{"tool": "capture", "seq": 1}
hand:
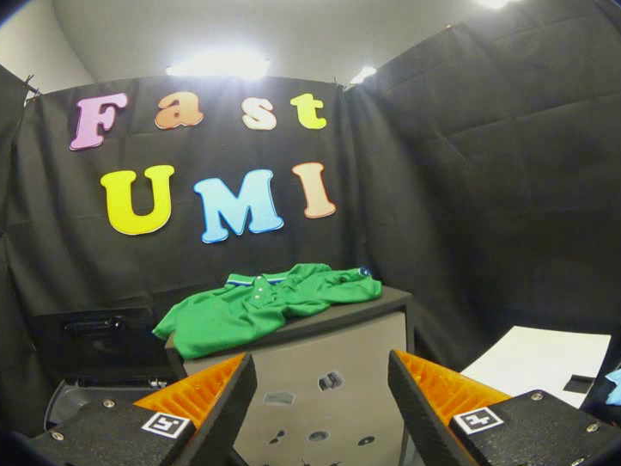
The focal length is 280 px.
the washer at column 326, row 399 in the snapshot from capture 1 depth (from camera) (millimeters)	400
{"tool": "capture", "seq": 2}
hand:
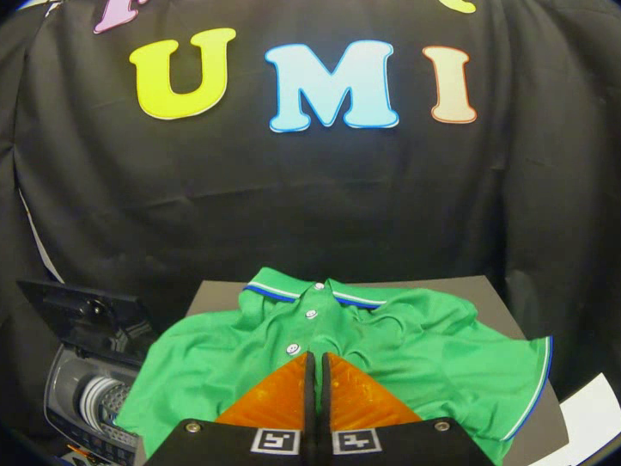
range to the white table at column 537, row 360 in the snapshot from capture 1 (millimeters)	527
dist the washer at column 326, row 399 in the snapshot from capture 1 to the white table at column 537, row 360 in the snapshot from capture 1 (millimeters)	645
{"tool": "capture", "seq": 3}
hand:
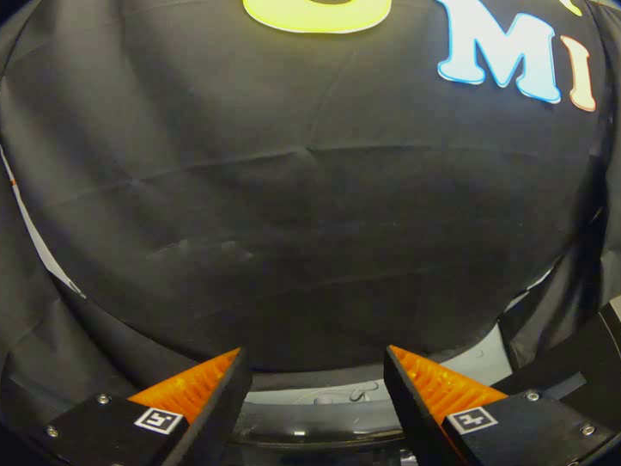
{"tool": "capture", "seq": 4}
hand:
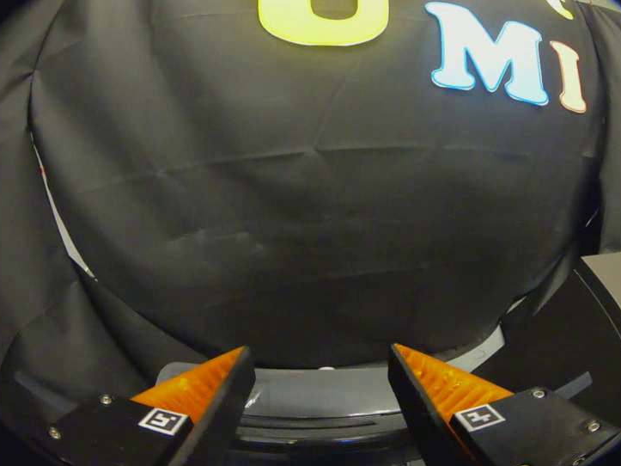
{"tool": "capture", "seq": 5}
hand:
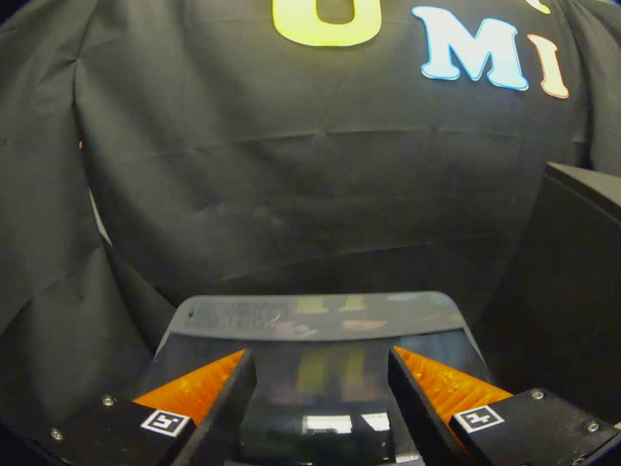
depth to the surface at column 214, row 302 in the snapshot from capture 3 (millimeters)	658
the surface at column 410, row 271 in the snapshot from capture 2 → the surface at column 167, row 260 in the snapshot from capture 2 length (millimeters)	839
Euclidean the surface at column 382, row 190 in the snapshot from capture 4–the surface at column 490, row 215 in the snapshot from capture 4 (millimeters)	352
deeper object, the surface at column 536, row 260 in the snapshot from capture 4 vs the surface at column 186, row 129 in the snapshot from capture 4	surface at column 536, row 260 in the snapshot from capture 4
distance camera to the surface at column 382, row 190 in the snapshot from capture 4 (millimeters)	652
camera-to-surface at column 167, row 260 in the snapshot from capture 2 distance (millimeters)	849
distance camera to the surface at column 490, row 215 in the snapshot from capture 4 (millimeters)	695
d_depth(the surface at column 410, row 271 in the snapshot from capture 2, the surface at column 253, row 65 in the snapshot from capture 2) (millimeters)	308
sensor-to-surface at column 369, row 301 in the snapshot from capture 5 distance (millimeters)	349
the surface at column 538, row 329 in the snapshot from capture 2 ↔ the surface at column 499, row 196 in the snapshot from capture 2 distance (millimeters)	541
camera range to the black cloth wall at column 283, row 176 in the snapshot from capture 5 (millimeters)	697
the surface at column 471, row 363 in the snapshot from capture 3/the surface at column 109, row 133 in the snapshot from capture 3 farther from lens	surface at column 471, row 363 in the snapshot from capture 3
